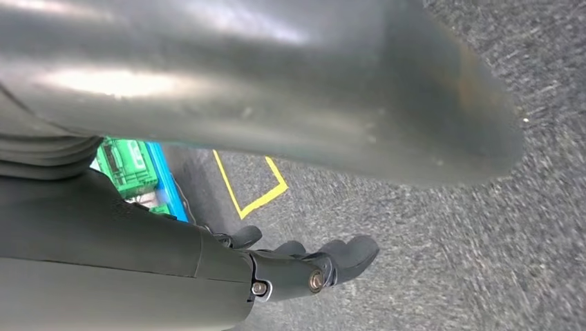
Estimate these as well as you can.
From the lens, point x=450, y=19 is about 57.8cm away.
Taking depth into account, point x=450, y=19 and point x=469, y=40 are 5.8cm apart.
From the viewpoint of this photo, point x=469, y=40 is 55.9cm away.
